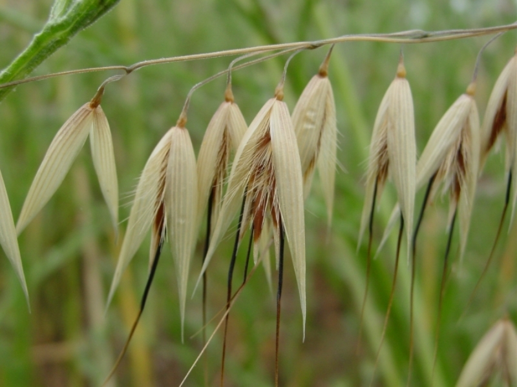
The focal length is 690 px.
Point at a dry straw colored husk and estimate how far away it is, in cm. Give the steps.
Pixel: (268, 185)
Endpoints: (266, 102), (303, 324)
Apparent size = √((303 − 266)² + (324 − 102)²) = 225 px
True size ≈ 2.3 cm
Depth = focal length × true size / apparent size = 690 × 2.3 / 225 = 7.1 cm
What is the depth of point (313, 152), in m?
0.077
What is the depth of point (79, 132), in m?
0.069
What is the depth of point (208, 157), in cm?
7.5
